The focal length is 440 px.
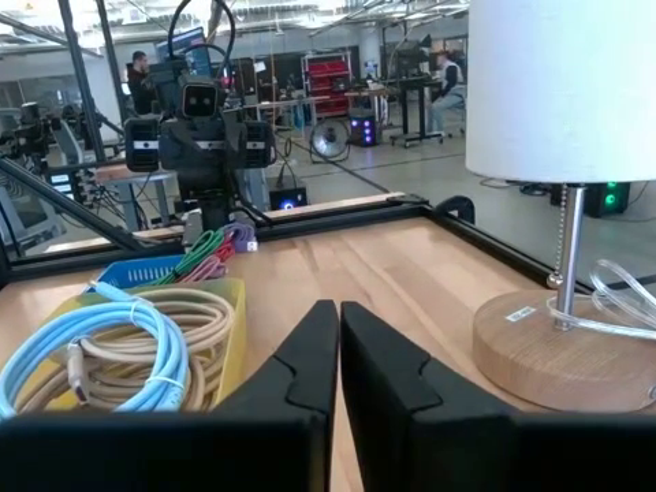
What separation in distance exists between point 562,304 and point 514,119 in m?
0.172

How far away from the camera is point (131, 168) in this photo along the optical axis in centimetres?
53.9

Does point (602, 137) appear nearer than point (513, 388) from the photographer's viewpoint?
Yes

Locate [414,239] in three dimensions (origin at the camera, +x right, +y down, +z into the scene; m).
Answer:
(0.134, -0.010, 0.711)

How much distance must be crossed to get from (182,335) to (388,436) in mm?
280

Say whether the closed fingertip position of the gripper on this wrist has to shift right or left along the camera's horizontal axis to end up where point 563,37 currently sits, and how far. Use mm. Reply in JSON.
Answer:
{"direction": "right", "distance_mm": 135}

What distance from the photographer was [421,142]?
211.96 inches

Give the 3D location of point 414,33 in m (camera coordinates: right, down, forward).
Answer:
(0.931, -2.300, 4.883)

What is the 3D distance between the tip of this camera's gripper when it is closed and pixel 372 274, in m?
0.499

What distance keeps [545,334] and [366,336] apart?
0.346 meters

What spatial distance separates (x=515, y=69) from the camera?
0.289 metres

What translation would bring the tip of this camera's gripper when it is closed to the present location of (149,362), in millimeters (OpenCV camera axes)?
(-133, 66, 207)

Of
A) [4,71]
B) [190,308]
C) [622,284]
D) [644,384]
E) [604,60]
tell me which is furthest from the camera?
[4,71]

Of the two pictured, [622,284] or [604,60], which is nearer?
[604,60]

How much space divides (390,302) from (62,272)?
21.17 inches

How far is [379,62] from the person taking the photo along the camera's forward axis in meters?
4.940

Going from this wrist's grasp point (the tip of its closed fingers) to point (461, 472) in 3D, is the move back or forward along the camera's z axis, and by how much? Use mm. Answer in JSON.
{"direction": "back", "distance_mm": 60}

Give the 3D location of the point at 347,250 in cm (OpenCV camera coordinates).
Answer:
(2.9, 0.7, 69.0)

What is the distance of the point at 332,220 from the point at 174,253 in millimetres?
278

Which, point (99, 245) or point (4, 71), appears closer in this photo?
point (99, 245)

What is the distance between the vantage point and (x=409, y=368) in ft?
0.239

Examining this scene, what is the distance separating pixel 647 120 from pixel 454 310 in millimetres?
270

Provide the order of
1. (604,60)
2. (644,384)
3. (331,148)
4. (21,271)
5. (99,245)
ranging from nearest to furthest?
(604,60), (644,384), (21,271), (99,245), (331,148)

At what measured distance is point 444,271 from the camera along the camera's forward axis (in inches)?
23.27

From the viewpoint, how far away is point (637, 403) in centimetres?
33.7

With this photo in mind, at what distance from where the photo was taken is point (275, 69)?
4.562m

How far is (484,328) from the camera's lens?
399 mm
